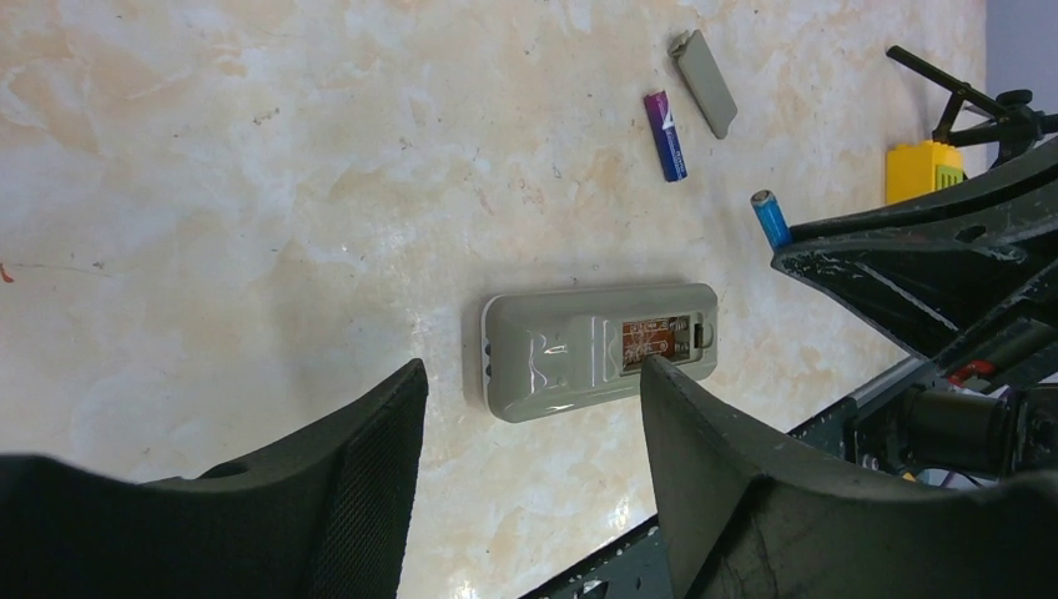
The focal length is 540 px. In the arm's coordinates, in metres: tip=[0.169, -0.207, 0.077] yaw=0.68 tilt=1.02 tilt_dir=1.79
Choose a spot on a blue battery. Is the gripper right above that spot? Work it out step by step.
Blue battery: pixel (765, 205)
Where the gripper would land: (433, 351)
Gap right in the picture ≈ 0.141 m
Gap up in the picture ≈ 0.063 m
Picture right, in the arm's axes = (cos(yaw), sin(yaw)) = (cos(0.68), sin(0.68)) = (0.778, 0.629)
Picture up, in the arm's axes = (-sin(yaw), cos(yaw)) = (-0.629, 0.778)
Move = gap right × picture right + gap up × picture up = 0.141 × (0.778, 0.629) + 0.063 × (-0.629, 0.778) = (0.070, 0.138) m
Goal = tip + move = (0.169, -0.207) + (0.070, 0.138) = (0.239, -0.069) m
Distance to move = √(0.070² + 0.138²) = 0.155 m
Lined up (within 0.02 m)? 0.155 ≥ 0.02, so no
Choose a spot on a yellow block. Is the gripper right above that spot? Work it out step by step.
Yellow block: pixel (923, 167)
Where the gripper would land: (433, 351)
Gap right in the picture ≈ 0.386 m
Gap up in the picture ≈ 0.121 m
Picture right, in the arm's axes = (cos(yaw), sin(yaw)) = (cos(0.68), sin(0.68)) = (0.778, 0.629)
Picture up, in the arm's axes = (-sin(yaw), cos(yaw)) = (-0.629, 0.778)
Move = gap right × picture right + gap up × picture up = 0.386 × (0.778, 0.629) + 0.121 × (-0.629, 0.778) = (0.224, 0.337) m
Goal = tip + move = (0.169, -0.207) + (0.224, 0.337) = (0.393, 0.130) m
Distance to move = √(0.224² + 0.337²) = 0.405 m
Lined up (within 0.02 m)? 0.405 ≥ 0.02, so no
